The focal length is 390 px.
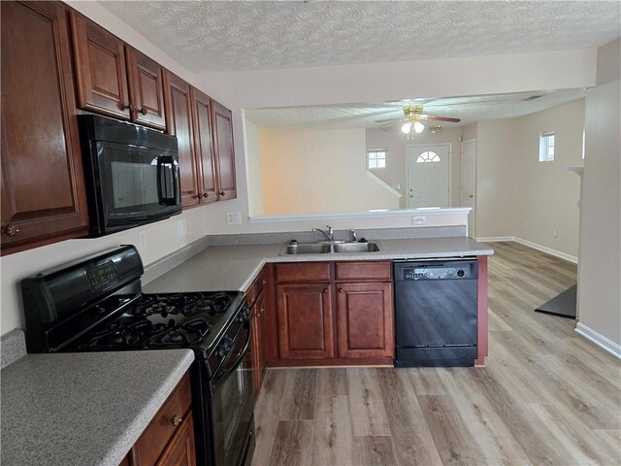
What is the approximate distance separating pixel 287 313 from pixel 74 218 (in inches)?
75.4

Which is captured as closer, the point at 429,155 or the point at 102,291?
the point at 102,291

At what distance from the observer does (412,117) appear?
5.07 m

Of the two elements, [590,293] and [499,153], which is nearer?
[590,293]

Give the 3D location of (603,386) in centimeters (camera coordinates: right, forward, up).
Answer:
(194, 262, -102)

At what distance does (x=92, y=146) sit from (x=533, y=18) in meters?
2.55

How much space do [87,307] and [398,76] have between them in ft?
9.10

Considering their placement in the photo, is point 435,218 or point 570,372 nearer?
point 570,372

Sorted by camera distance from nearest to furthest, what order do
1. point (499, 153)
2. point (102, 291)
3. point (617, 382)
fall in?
point (102, 291) → point (617, 382) → point (499, 153)

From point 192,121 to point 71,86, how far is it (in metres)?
1.15

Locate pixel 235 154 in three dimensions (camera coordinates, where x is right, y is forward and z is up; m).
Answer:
(-0.65, 3.40, 0.67)

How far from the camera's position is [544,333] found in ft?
11.5

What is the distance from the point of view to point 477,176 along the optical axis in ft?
24.9

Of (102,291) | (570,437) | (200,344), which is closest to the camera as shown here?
(200,344)

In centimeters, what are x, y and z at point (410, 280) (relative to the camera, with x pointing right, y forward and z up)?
(73, 286, -34)

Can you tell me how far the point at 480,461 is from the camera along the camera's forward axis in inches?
78.9

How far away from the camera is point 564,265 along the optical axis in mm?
5719

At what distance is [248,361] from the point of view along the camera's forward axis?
7.07 ft

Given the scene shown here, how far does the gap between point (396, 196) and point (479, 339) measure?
4026 millimetres

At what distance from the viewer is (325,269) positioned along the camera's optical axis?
114 inches

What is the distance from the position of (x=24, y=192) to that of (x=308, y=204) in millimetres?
5671

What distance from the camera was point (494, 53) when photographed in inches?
121

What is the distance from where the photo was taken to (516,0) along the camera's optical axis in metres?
2.12
